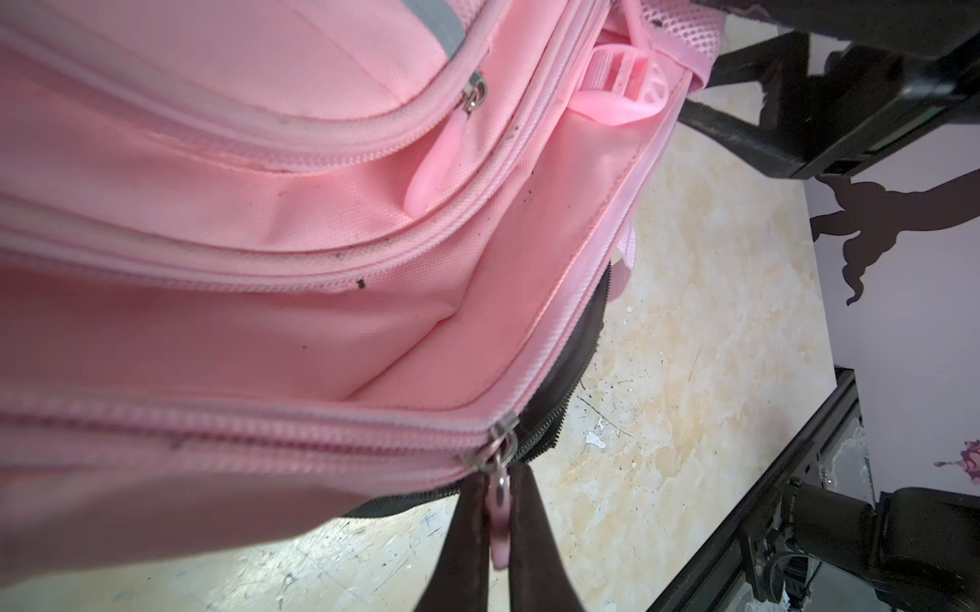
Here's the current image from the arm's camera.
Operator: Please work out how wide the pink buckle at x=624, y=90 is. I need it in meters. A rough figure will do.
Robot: Around 0.04 meters, I'd say.
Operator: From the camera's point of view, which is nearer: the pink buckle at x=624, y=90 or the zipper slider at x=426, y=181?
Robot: The zipper slider is closest.
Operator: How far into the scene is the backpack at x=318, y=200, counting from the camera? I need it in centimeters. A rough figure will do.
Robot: 10 centimeters or so.
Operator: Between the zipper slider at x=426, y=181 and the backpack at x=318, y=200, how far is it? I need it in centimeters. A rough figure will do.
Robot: Estimated: 3 centimeters.
